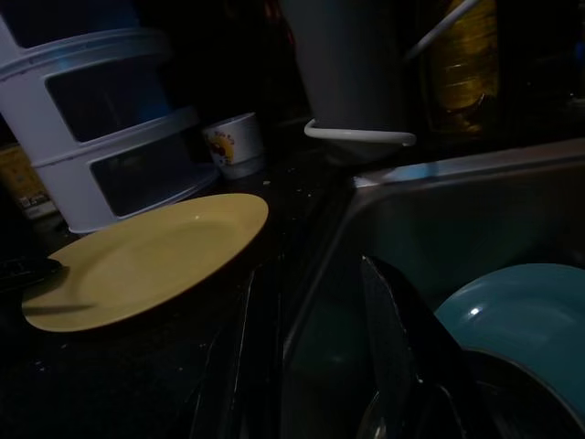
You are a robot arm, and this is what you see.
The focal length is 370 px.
camera proximity the point at (x=163, y=54) vs the point at (x=298, y=198) = point at (x=298, y=198)
blue dish position in the image = (x=526, y=316)
the point at (x=128, y=208) or the point at (x=413, y=364) farther away = point at (x=128, y=208)
